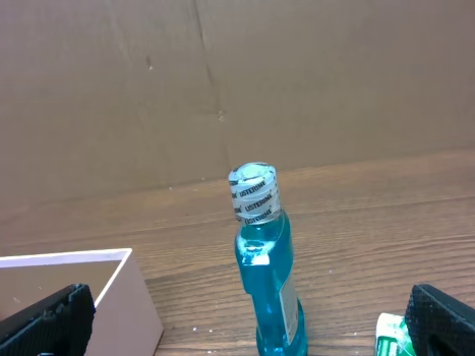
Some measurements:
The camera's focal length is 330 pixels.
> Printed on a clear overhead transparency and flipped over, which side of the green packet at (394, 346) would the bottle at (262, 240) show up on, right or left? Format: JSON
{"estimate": "right"}
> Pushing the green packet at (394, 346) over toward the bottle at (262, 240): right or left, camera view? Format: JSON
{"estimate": "left"}
